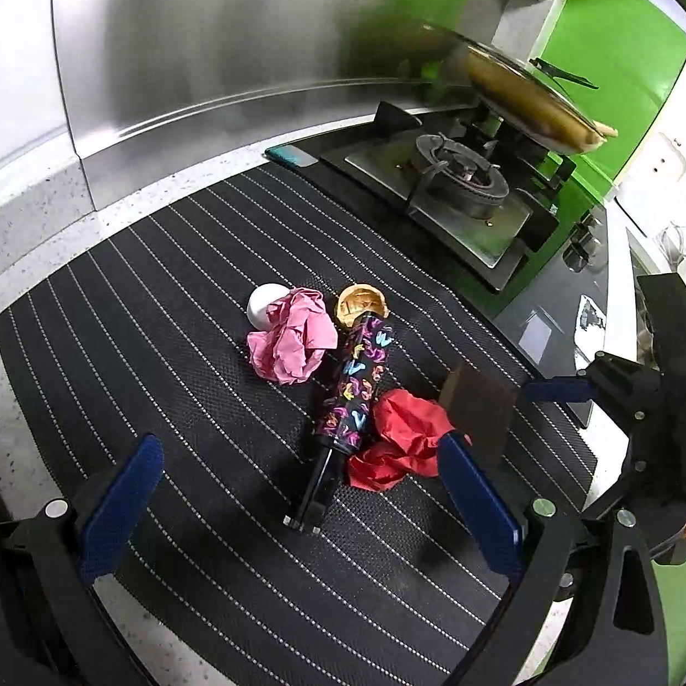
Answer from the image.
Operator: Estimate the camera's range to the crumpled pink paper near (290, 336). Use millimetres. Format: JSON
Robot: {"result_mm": 170}
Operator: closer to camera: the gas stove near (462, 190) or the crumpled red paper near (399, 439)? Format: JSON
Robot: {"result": "crumpled red paper"}
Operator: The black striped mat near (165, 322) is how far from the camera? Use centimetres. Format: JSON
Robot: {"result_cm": 20.8}
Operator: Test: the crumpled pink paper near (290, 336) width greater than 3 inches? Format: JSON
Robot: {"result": false}
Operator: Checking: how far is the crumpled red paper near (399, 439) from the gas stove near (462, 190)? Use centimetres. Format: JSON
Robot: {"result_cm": 26.2}
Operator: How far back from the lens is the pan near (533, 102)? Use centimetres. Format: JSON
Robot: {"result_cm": 33.3}
